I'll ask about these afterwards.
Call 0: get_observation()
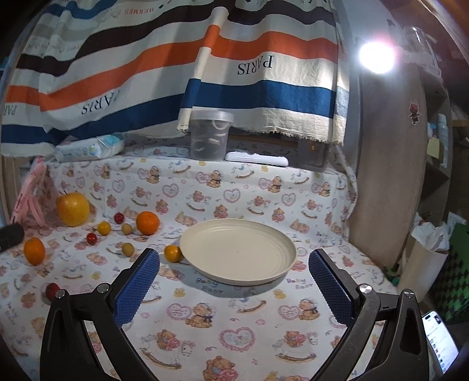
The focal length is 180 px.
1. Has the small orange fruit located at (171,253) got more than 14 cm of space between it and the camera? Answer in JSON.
{"answer": true}
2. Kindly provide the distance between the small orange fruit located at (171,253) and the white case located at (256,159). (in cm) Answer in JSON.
{"answer_cm": 25.6}
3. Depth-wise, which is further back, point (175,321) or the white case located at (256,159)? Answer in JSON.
{"answer": "white case located at (256,159)"}
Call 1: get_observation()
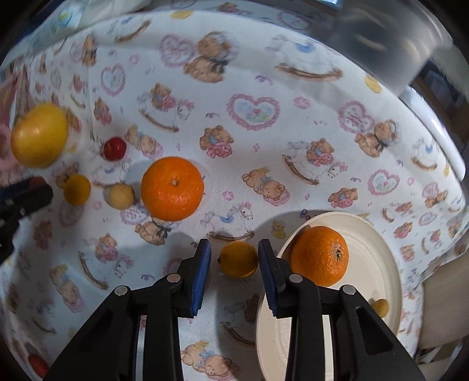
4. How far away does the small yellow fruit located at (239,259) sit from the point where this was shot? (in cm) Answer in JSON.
{"answer_cm": 11.7}
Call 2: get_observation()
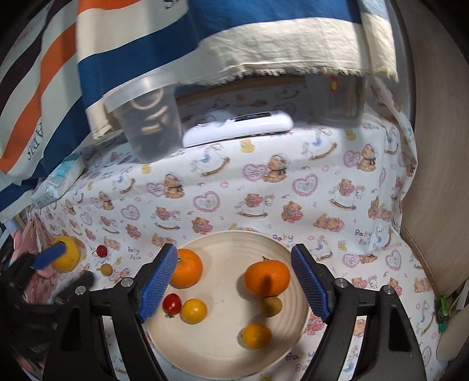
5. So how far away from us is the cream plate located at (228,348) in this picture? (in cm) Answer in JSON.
{"answer_cm": 14.0}
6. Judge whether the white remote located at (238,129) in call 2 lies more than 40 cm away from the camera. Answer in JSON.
{"answer": false}
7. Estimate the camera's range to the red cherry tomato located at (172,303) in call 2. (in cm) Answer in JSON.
{"answer_cm": 17.8}
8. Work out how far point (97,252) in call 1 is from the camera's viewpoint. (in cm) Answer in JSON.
{"answer_cm": 11.3}
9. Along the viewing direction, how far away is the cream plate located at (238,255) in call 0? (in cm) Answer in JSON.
{"answer_cm": 29.2}
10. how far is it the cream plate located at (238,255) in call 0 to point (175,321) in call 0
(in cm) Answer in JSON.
{"answer_cm": 15.9}
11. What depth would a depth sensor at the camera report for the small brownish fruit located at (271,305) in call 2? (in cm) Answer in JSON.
{"answer_cm": 15.9}
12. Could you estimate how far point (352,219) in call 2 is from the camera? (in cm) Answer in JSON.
{"answer_cm": 21.9}
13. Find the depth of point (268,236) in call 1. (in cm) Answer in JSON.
{"answer_cm": 15.9}
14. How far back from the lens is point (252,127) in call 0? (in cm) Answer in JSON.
{"answer_cm": 38.3}
